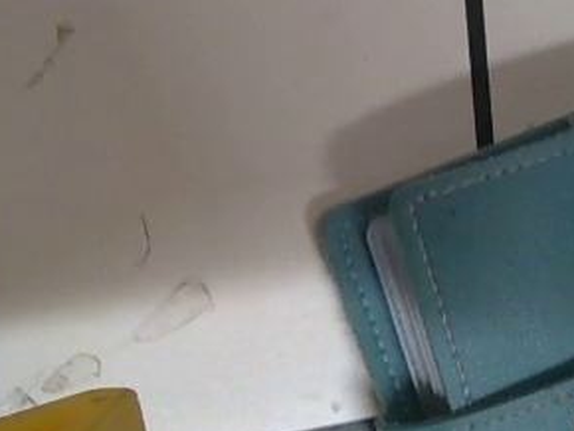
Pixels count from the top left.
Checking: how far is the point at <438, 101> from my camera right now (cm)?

It's roughly 15.5cm from the lens.

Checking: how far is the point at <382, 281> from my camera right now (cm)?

It's roughly 14.8cm from the lens.

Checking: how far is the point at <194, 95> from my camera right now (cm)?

It's roughly 14.6cm from the lens.

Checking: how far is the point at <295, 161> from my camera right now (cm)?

It's roughly 15.1cm from the lens.

